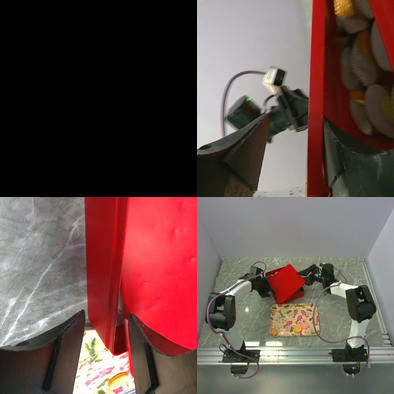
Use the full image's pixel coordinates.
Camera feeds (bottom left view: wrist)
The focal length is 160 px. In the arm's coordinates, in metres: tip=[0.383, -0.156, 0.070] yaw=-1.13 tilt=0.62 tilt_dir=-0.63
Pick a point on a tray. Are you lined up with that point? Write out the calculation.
Tray: at (119, 380)
Where the gripper would land if lowered straight down: (82, 287)
Offset right in the image ≈ 0.057 m
Offset up in the image ≈ -0.252 m
Image right, in the arm's axes = (cos(yaw), sin(yaw)) = (cos(-1.13), sin(-1.13)) = (0.427, -0.904)
Image up, in the arm's axes = (-sin(yaw), cos(yaw)) = (0.904, 0.427)
Move = offset right × image right + offset up × image up = 0.057 × (0.427, -0.904) + (-0.252) × (0.904, 0.427) = (-0.203, -0.159) m
Goal = tip + move = (0.383, -0.156) + (-0.203, -0.159) = (0.180, -0.315) m
Distance to move = √((-0.203)² + (-0.159)²) = 0.258 m
Lined up (within 0.02 m)? 0.258 ≥ 0.02, so no
